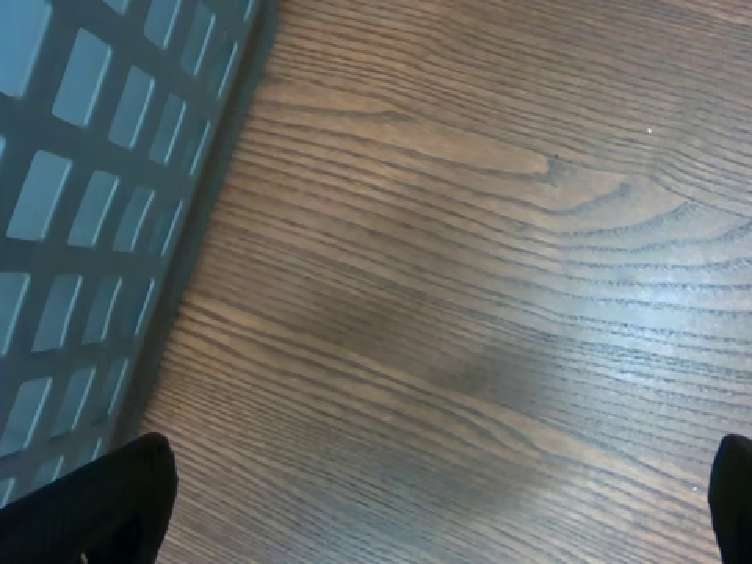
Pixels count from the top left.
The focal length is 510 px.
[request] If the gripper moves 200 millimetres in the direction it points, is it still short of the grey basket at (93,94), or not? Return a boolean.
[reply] False
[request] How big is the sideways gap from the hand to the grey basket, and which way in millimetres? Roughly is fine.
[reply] 102 millimetres to the left, roughly.
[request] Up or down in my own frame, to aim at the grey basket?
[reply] The gripper should go up.
